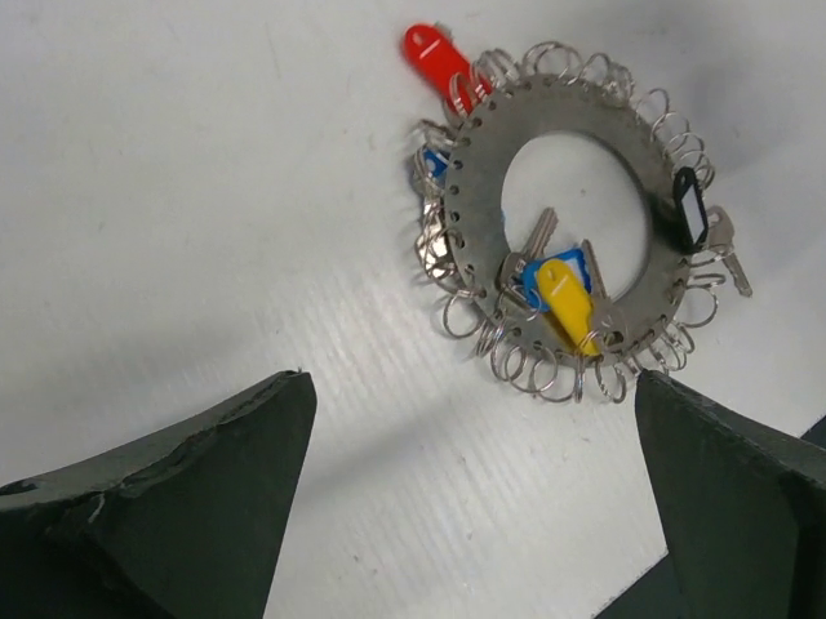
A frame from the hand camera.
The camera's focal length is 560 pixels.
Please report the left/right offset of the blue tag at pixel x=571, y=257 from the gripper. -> Probably 0.043 m right.
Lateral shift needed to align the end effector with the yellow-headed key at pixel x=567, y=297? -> 0.040 m right, approximately.
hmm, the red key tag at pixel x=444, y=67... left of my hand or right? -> The red key tag at pixel x=444, y=67? left.
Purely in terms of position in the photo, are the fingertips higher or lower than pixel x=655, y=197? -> The fingertips are lower in the photo.
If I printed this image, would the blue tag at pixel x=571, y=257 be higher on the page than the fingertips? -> Yes.
